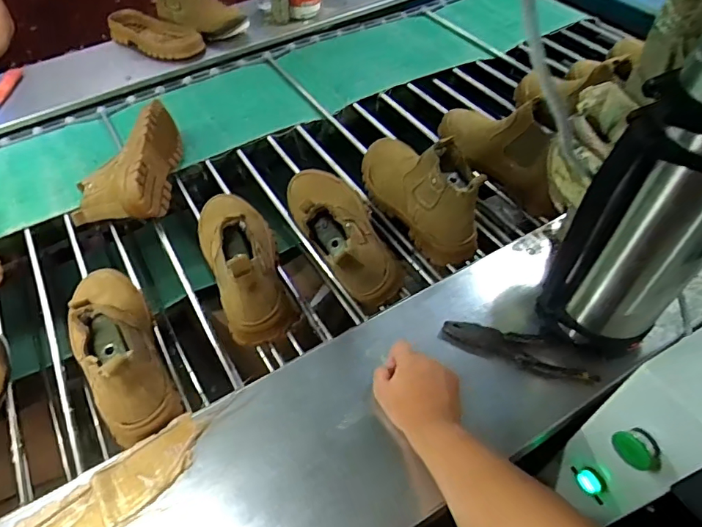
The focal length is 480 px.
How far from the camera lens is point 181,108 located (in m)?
1.10

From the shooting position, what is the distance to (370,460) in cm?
55.6

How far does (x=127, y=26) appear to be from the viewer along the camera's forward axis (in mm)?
1255

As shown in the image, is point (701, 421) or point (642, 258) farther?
point (642, 258)

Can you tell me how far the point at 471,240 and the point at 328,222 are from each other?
22.4 centimetres

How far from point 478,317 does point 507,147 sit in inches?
13.04

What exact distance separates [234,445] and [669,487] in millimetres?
466

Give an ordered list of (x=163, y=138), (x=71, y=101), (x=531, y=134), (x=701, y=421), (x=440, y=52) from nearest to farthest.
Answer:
(x=701, y=421), (x=531, y=134), (x=163, y=138), (x=71, y=101), (x=440, y=52)

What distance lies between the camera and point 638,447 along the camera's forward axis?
1.630ft

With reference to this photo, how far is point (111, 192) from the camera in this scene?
32.61 inches

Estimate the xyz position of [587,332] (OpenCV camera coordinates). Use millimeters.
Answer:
(297, 86, 629)

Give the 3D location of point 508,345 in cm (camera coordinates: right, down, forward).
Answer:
(20.3, 10.6, 64.1)

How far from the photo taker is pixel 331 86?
118.7 cm

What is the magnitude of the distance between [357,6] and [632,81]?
1.06 metres

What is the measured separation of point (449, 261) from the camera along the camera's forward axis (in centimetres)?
78.2

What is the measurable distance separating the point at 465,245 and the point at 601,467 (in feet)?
1.11

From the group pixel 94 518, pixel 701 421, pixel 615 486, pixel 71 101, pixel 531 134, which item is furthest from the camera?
pixel 71 101

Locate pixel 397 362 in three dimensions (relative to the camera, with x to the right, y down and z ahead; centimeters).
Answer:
(5.6, 12.0, 59.1)

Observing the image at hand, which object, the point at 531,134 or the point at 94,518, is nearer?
the point at 94,518

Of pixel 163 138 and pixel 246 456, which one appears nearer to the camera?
pixel 246 456

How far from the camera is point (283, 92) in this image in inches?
45.79

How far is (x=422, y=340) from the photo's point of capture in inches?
26.24

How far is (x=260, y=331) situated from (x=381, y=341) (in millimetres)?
167
